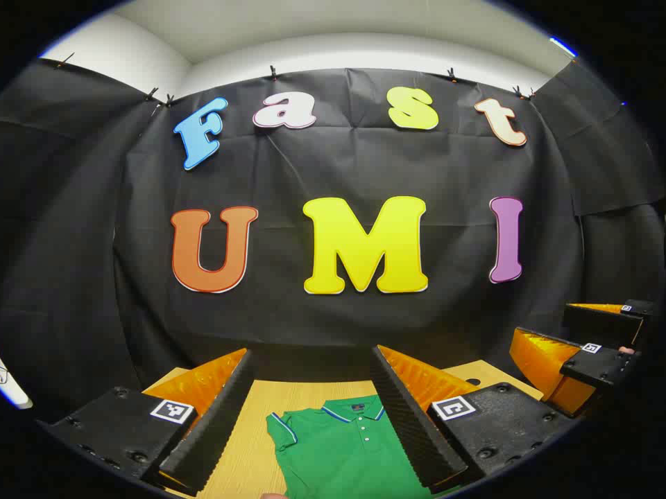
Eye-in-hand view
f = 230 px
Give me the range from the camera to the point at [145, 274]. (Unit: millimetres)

518 mm

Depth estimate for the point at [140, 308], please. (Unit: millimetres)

506 mm

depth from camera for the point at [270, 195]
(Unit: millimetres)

583 mm

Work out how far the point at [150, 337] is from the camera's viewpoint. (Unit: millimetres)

500 mm

